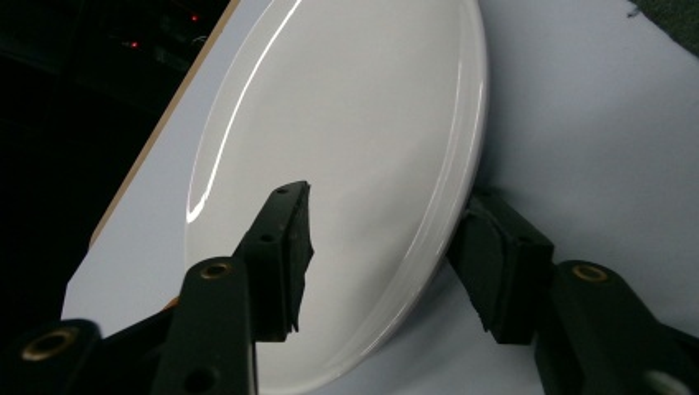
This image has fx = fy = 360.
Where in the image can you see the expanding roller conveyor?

expanding roller conveyor not found

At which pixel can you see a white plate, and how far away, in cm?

[347, 165], 14.7 cm

